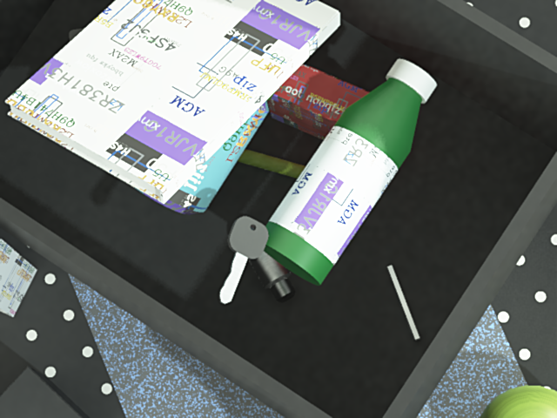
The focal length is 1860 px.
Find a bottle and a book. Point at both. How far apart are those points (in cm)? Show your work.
Bottle: pixel (347, 174), depth ≈ 114.8 cm
Book: pixel (168, 82), depth ≈ 112.6 cm
Difference across the image ≈ 12.3 cm
Depth difference = 114.8 - 112.6 = 2.2 cm
Distance = √(difference across the image² + depth difference²) = √(12.3² + 2.2²) = 12.5 cm
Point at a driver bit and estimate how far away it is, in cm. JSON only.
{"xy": [403, 302], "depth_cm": 124.5}
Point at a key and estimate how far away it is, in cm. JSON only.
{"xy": [244, 250], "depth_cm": 113.8}
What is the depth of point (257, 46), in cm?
114.3
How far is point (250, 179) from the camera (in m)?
1.27
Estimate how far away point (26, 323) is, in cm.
126.9
